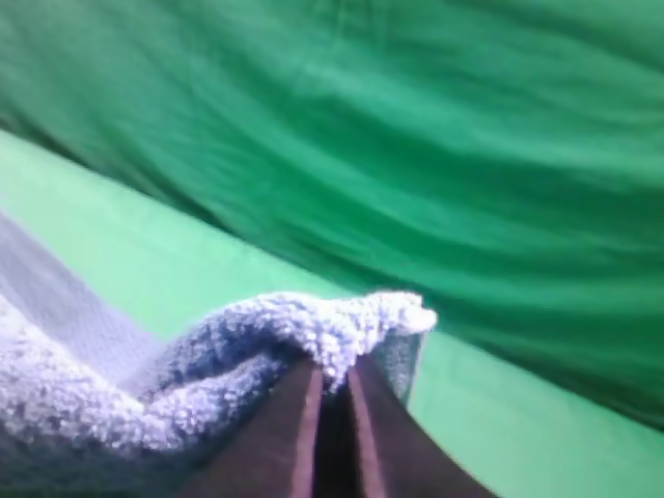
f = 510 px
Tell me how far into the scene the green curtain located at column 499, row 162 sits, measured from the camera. 37.8 centimetres.
